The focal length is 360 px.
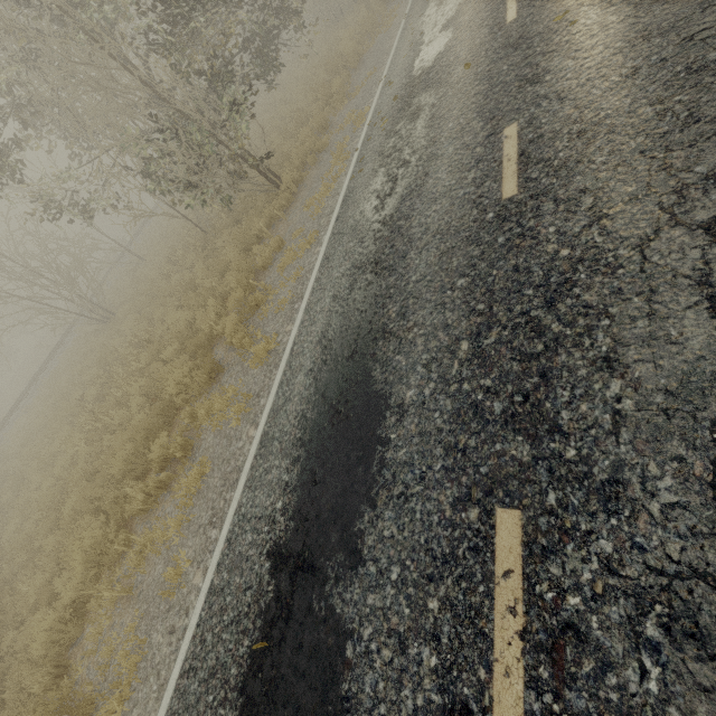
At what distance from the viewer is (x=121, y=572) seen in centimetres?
607

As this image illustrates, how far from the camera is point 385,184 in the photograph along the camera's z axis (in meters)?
6.58

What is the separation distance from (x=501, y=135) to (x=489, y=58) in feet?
8.80

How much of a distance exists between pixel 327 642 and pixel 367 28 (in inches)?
785

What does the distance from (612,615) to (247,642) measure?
3.19m

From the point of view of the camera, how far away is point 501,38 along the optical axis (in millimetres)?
6438

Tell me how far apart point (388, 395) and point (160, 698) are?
4.32m

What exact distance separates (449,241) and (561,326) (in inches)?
79.0

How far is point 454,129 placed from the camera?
19.3 feet

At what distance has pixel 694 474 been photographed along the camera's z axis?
2.07m

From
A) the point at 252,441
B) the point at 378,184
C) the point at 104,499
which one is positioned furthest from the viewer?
the point at 104,499

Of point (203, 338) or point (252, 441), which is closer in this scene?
point (252, 441)

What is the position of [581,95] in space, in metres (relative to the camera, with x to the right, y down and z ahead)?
(2.70, -3.17, 4.33)

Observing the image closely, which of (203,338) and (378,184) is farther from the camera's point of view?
(203,338)

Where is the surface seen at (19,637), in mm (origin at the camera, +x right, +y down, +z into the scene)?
(-6167, 5086, 6523)

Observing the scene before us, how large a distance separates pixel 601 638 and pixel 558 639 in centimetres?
22

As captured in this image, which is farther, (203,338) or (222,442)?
(203,338)

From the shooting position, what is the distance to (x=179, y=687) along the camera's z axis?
12.5 feet

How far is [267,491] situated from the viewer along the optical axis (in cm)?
443

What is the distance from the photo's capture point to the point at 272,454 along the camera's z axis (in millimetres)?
4754

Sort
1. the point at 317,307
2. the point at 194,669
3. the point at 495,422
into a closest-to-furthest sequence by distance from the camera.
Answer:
the point at 495,422 < the point at 194,669 < the point at 317,307

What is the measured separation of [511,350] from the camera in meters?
3.19

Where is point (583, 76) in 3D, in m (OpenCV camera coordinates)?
(2.82, -3.52, 4.48)
